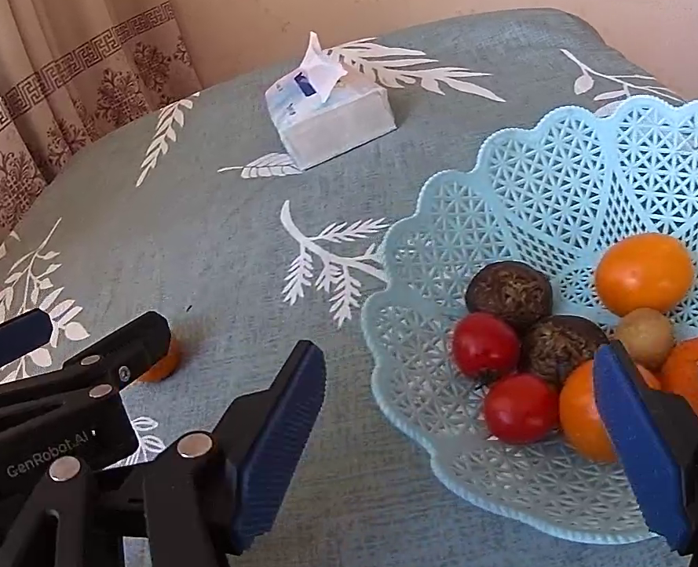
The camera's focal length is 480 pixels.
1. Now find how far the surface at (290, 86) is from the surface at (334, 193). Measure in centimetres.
14.6 cm
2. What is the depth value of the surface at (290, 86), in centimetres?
42.7 cm
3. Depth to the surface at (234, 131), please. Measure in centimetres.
50.9 cm
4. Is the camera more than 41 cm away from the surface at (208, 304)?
No
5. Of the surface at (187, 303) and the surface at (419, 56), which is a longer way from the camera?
The surface at (419, 56)
